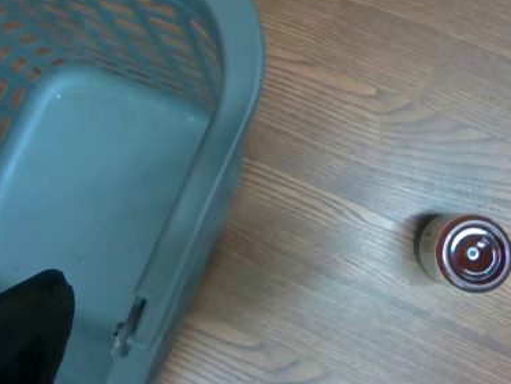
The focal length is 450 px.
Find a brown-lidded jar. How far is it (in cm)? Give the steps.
Location: (462, 246)
Opposite edges: (454, 284), (478, 214)
Span in pixels = √((478 - 454)² + (284 - 214)²) = 74 px
Real span ≈ 6.1 cm
Distance from the camera = focal length × real span / span in pixels = 450 × 6.1 / 74 = 37.1 cm
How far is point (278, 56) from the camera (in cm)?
48.8
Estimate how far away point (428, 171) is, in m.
0.46
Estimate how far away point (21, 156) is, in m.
0.45
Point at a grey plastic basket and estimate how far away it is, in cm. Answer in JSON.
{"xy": [64, 47], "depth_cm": 41.0}
